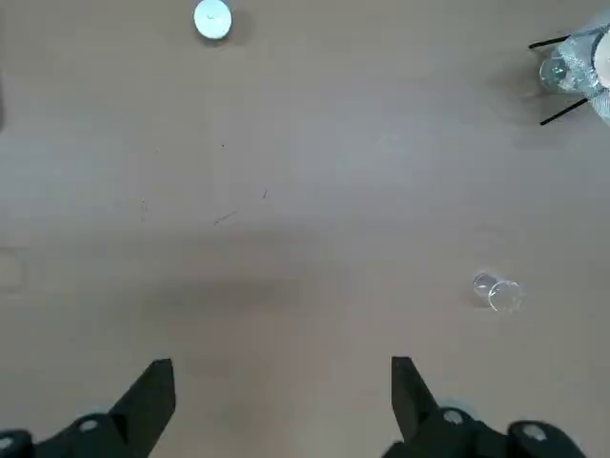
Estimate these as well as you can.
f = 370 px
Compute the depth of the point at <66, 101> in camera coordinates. ~0.565 m
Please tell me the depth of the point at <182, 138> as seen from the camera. ~0.571 m
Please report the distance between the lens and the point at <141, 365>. ~0.618 m
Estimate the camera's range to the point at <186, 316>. ~0.607 m
